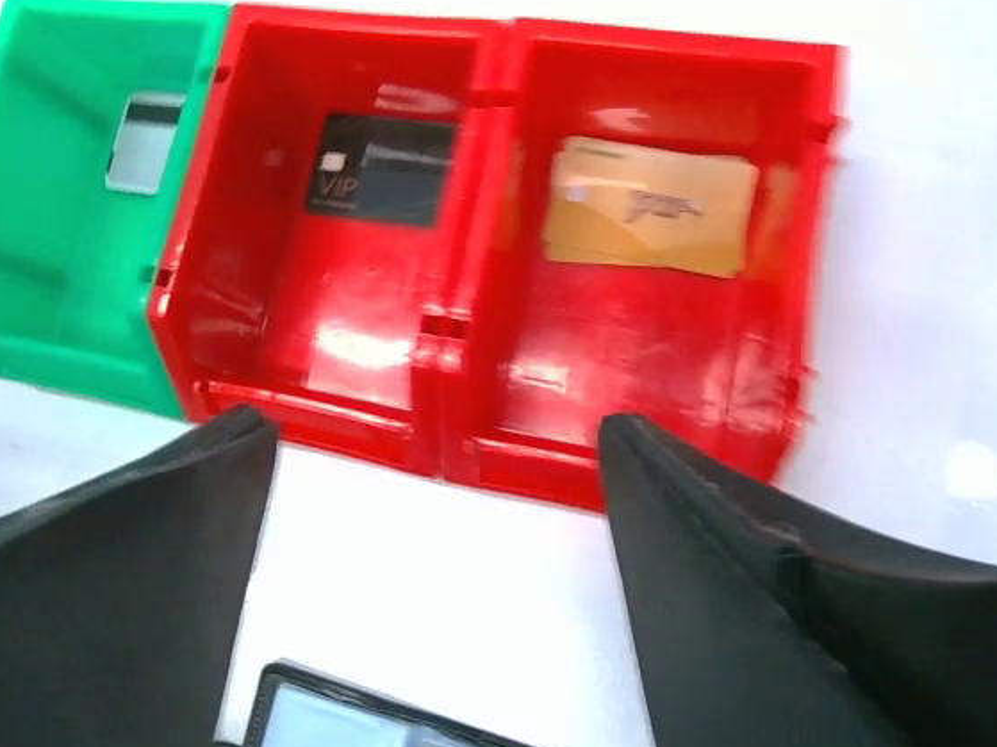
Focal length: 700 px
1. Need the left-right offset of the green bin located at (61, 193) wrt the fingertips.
7.8 inches to the left
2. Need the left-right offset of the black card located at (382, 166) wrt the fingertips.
1.2 inches to the left
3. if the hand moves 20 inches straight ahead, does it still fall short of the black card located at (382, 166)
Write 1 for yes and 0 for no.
0
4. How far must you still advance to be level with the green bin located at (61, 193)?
approximately 8.2 inches
